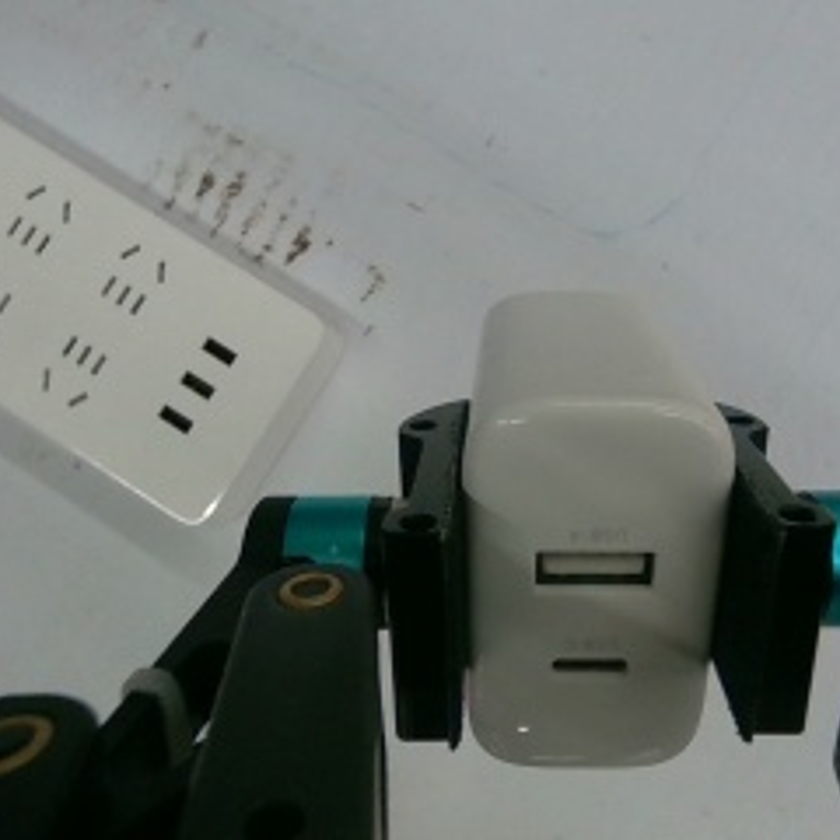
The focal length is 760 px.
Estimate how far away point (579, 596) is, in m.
0.092
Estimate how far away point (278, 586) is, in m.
0.072
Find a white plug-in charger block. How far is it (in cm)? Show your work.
Position in the image: (596, 470)
Edges: (470, 530), (722, 530)
Apparent span = 722 - 470 = 252 px
Real span ≈ 3.0 cm
Distance from the camera = focal length × real span / apparent span = 760 × 3.0 / 252 = 9.0 cm
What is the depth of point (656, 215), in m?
0.298
